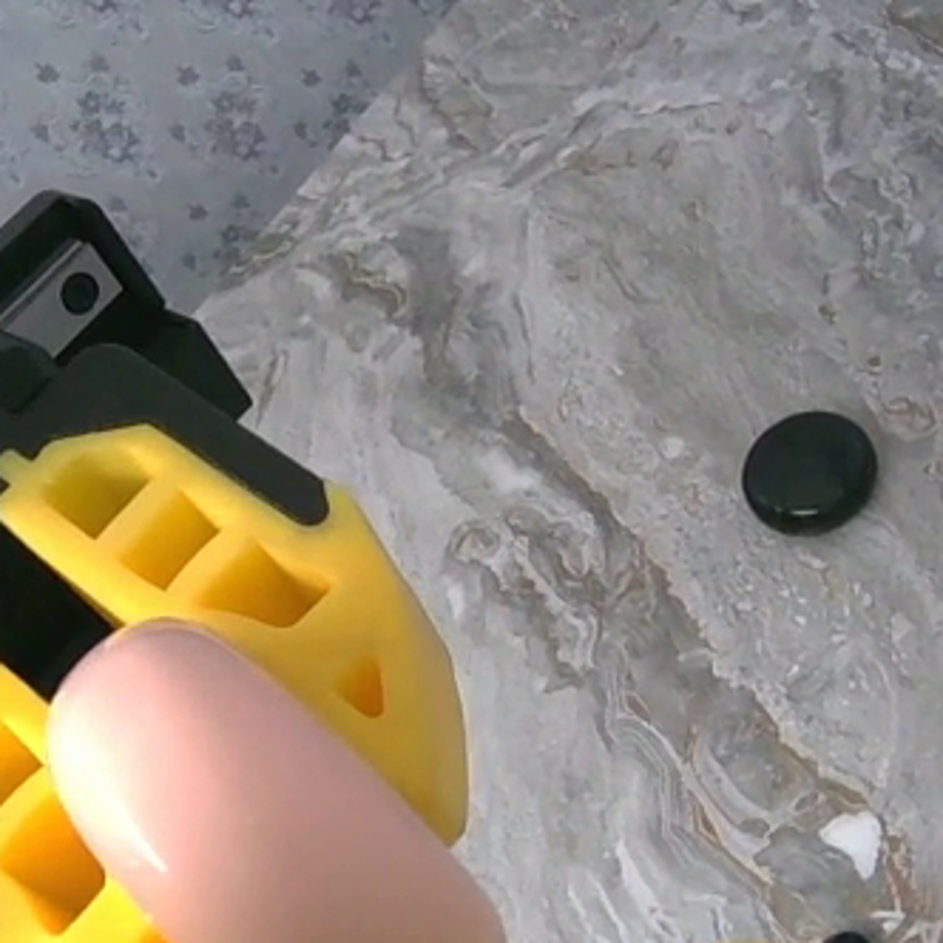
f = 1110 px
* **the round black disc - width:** 0.047 m
